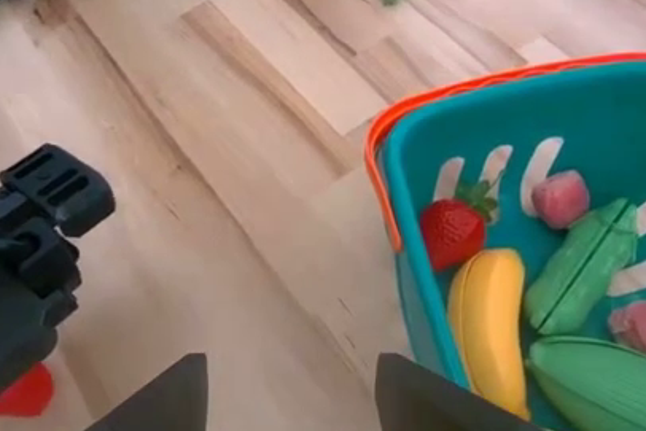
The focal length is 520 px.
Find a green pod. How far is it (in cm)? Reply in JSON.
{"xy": [567, 291], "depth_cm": 26.6}
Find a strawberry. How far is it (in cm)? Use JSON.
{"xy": [454, 217], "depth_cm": 27.8}
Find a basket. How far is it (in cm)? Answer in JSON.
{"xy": [645, 120], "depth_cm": 24.8}
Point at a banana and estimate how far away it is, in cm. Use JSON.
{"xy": [486, 293], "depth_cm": 26.4}
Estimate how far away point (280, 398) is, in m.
0.294
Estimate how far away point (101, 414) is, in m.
0.304
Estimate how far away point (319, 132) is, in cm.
35.7
